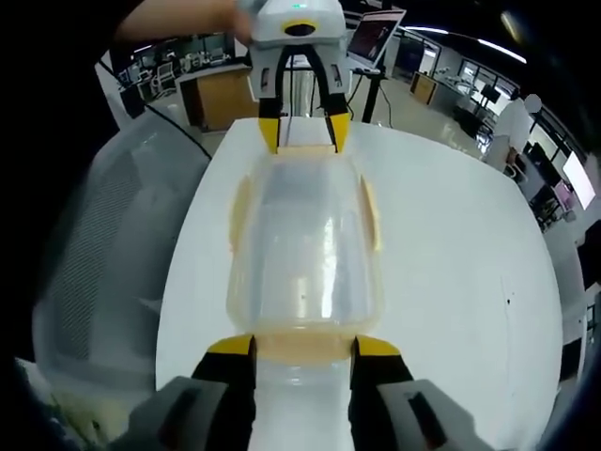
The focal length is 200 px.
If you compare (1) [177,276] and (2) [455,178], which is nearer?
(1) [177,276]

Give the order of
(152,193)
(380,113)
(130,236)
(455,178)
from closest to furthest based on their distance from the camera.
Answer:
(130,236) < (152,193) < (455,178) < (380,113)

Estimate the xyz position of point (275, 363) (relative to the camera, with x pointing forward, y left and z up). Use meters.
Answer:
(0.181, 0.027, -0.128)

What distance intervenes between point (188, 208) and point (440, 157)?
24.55 inches

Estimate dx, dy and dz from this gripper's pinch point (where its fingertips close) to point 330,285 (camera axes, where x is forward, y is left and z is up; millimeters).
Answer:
(62, -17, 13)

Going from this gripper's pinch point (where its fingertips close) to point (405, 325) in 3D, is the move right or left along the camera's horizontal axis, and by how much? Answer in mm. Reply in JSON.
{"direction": "right", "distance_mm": 117}

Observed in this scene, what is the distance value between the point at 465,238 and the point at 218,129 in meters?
2.21

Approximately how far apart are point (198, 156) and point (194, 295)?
0.889 ft

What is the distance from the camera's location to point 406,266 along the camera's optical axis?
9.70 inches

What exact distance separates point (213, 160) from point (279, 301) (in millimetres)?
312

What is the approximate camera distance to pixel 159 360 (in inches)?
6.45

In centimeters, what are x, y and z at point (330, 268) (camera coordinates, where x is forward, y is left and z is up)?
(19.8, -2.9, -2.6)

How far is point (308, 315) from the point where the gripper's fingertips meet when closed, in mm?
48

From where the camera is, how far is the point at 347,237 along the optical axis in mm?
219

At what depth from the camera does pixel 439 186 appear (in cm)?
34.4

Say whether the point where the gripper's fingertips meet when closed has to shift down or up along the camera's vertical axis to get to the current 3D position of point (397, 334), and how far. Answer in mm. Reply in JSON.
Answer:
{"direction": "down", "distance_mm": 55}

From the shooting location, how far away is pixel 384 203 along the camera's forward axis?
0.30 meters

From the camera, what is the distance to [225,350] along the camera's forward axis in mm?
85

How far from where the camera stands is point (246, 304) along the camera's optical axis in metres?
0.18

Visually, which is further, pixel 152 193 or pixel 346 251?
pixel 152 193

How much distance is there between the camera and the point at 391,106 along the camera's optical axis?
244.8 cm

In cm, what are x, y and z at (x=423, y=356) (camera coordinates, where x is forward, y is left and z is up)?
(18.4, -15.4, -14.4)

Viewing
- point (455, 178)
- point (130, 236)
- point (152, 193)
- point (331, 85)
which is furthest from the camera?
point (455, 178)

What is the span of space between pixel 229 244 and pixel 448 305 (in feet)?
1.05

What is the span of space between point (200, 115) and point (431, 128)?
126.73 inches

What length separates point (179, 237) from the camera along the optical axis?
0.25 m
